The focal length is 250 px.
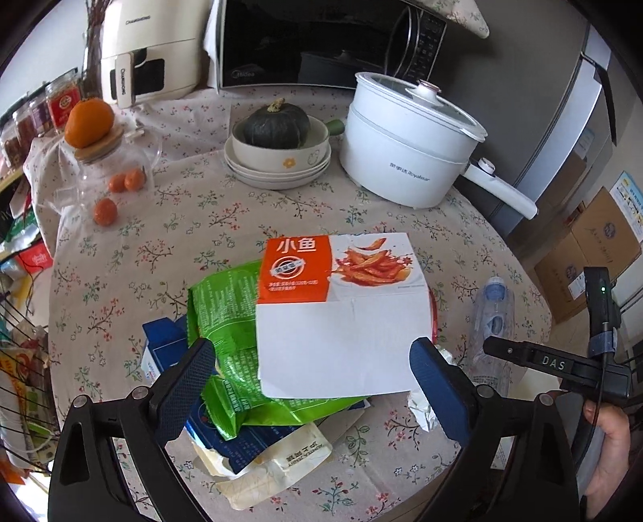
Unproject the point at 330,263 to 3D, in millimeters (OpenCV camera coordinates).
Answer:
(12, -6, 185)

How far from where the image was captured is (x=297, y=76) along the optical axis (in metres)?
0.346

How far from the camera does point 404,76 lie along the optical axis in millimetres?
380

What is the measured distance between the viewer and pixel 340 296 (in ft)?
0.538

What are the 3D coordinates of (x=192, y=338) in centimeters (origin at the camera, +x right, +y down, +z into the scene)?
(-9.6, 5.3, 17.2)

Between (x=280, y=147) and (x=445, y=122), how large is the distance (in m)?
0.225

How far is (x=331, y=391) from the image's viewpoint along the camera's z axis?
14.3 centimetres

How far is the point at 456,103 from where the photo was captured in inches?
19.34

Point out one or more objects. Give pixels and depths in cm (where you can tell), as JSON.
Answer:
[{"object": "bottle", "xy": [492, 321], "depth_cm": 25.1}, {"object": "floral tablecloth", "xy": [200, 224], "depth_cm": 29.8}, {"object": "microwave", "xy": [321, 43]}, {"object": "glass jar", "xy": [108, 169]}, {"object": "air fryer", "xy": [148, 52]}, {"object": "cream paper bag", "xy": [277, 461], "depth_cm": 13.8}]

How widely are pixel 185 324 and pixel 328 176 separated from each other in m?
0.319

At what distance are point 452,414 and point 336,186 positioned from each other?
14.51 inches

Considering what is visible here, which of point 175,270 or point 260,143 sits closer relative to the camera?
point 175,270

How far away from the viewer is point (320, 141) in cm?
33.5

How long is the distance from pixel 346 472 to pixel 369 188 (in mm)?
379

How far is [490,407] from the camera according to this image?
0.180 ft

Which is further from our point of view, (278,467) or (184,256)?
(184,256)

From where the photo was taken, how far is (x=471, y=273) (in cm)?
33.0
